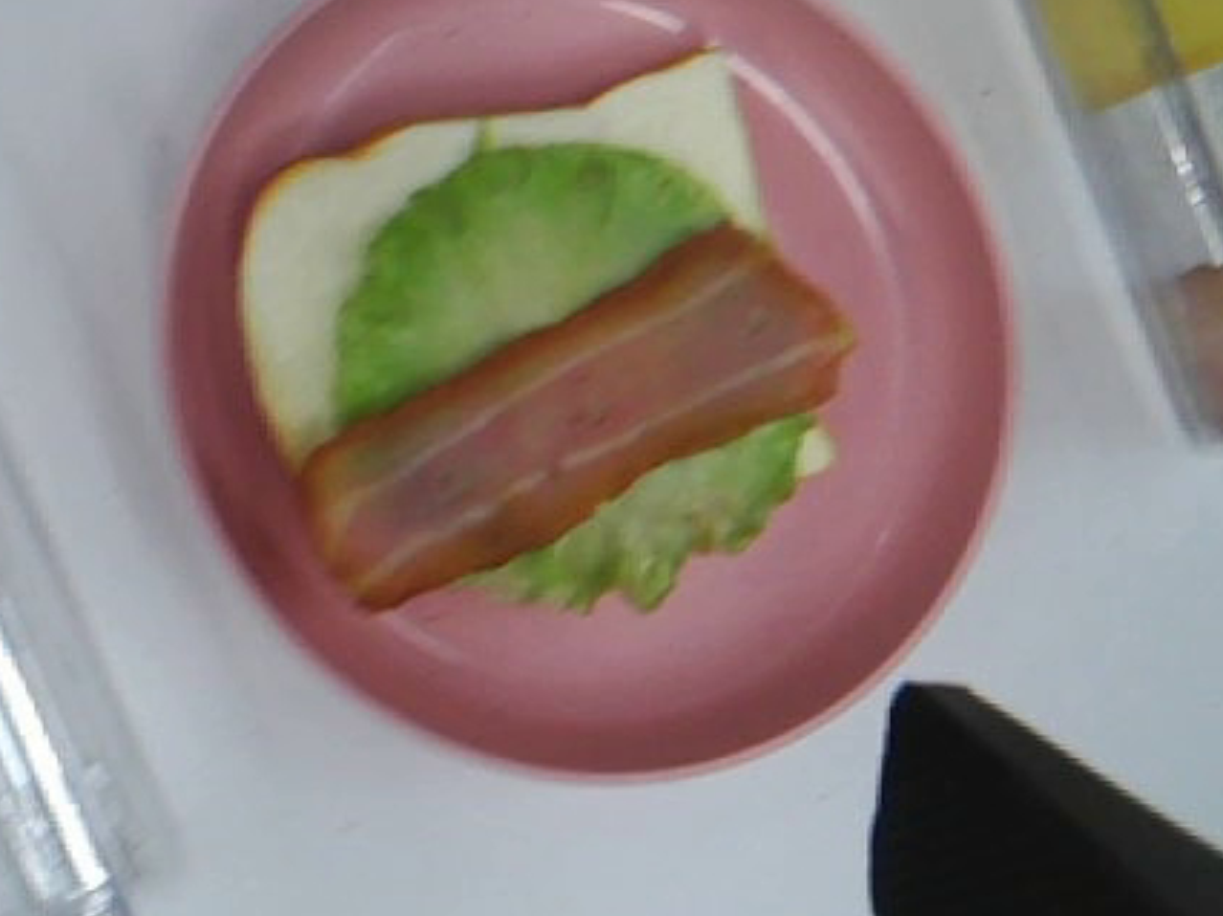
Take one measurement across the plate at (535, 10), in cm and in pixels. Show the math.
Physical size ≈ 20.3 cm
Edge pixels: (170, 346), (1009, 346)
Size in the image = 1009 − 170 = 839 px
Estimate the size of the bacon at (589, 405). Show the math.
Physical size ≈ 13.2 cm
Edge pixels: (316, 543), (816, 291)
Size in the image = √((816 − 316)² + (543 − 291)²) = 560 px
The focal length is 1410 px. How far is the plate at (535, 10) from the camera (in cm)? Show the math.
Depth = focal length × physical size / size in the image = 1410 × 20.3 / 839 = 34.1 cm
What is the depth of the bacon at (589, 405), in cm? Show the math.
Depth = focal length × physical size / size in the image = 1410 × 13.2 / 560 = 33.2 cm
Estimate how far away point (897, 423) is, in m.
0.365
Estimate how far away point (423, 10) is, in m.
0.347
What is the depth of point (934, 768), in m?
0.109
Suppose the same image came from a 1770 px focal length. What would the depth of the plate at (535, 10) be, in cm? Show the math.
Depth = focal length × physical size / size in the image = 1770 × 20.3 / 839 = 42.8 cm
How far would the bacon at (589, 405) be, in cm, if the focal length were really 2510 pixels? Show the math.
Depth = focal length × physical size / size in the image = 2510 × 13.2 / 560 = 59.2 cm
